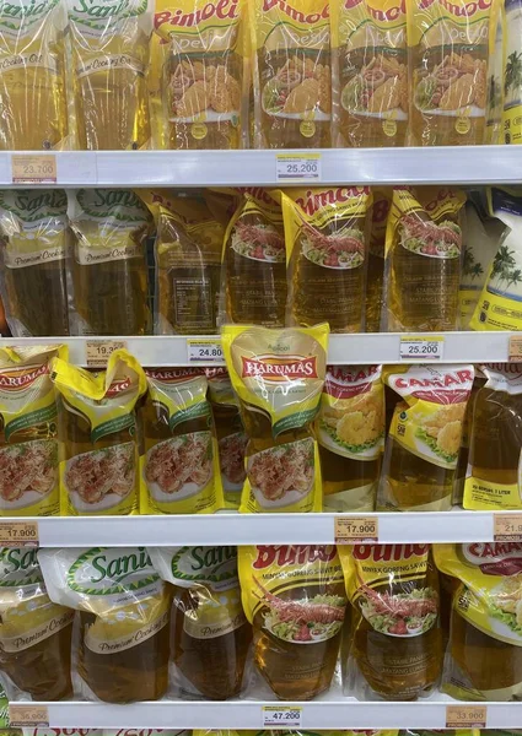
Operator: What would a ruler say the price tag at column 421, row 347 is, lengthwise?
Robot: 6.4 cm
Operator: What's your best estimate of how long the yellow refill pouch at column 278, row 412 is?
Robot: 26.2 cm
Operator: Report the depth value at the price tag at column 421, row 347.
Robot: 117.4 cm
